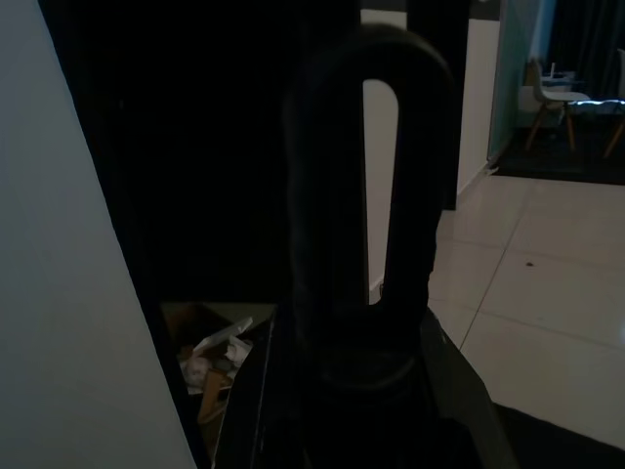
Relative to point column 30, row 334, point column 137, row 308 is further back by 126 mm.
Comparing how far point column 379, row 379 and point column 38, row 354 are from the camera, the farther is point column 38, row 354.
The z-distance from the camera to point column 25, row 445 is 543 mm.
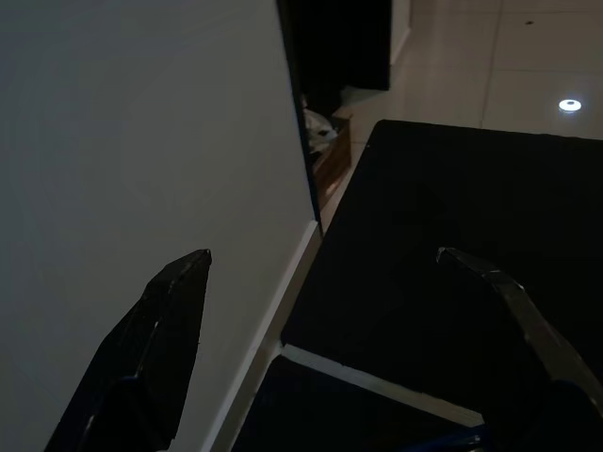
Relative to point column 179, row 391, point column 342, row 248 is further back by 930 mm.
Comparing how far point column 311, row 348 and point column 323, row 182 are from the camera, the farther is point column 323, row 182.
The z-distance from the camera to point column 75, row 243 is 367 mm.
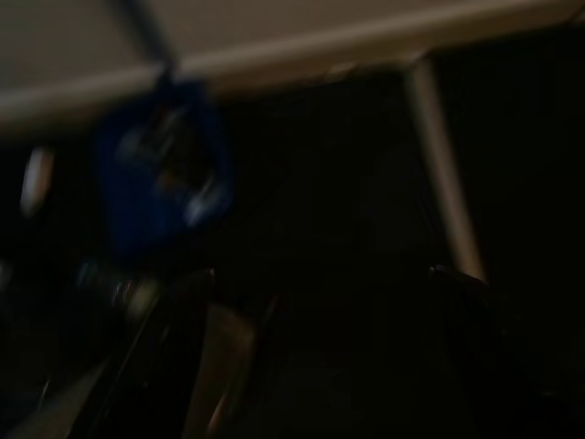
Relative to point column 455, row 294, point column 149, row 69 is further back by 513 mm.
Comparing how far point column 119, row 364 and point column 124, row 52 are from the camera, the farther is point column 124, row 52.
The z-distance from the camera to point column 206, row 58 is 612 mm.
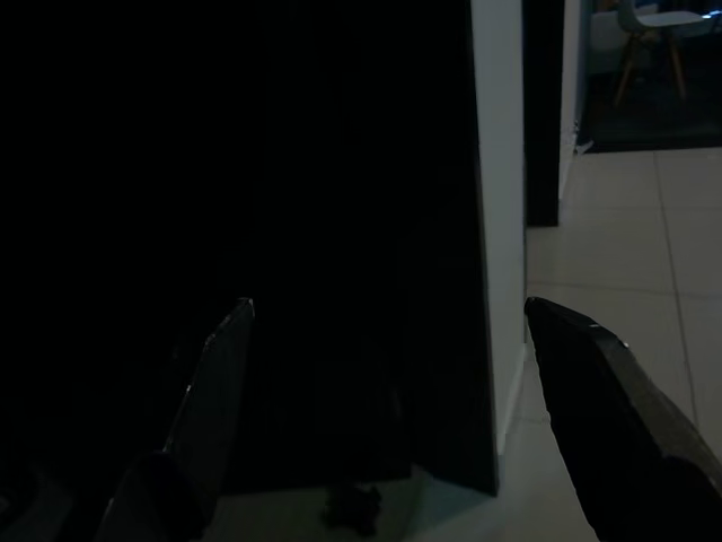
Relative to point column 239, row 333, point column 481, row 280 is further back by 525 mm.
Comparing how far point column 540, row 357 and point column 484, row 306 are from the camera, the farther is point column 484, row 306.
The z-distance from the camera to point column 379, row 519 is 872 mm.
